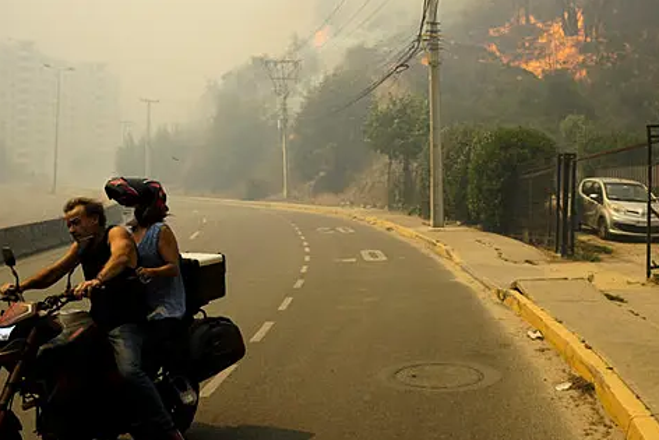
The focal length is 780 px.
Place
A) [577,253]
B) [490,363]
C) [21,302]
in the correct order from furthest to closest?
[577,253] → [490,363] → [21,302]

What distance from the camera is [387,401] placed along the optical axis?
7133mm

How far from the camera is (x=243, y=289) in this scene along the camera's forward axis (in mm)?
15059

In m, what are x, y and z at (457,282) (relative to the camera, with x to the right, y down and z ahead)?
(2.63, 1.29, 16.03)

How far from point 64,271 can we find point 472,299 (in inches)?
372

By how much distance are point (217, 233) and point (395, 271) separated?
14469 millimetres

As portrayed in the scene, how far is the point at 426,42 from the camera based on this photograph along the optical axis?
30.3 m

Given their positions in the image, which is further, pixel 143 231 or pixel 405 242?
pixel 405 242

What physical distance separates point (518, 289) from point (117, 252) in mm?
9669

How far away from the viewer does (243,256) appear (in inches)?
863

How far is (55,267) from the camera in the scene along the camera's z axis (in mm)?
5226

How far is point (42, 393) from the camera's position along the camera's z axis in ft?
15.4

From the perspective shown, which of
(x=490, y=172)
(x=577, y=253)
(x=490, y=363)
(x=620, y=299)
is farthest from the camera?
(x=490, y=172)

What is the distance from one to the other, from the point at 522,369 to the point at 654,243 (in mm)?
15823

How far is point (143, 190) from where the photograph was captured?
5.39 metres

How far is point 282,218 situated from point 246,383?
35.6 metres

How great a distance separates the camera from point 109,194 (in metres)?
5.15

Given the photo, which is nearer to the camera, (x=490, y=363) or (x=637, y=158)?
(x=490, y=363)

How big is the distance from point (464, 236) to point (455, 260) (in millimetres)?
6533

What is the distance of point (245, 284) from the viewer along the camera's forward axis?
1591 cm

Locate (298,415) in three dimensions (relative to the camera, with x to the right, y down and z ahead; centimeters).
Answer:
(-27, 167, 673)

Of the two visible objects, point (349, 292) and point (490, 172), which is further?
point (490, 172)

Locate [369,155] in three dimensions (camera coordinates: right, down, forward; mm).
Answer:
(3901, -6281, 75989)
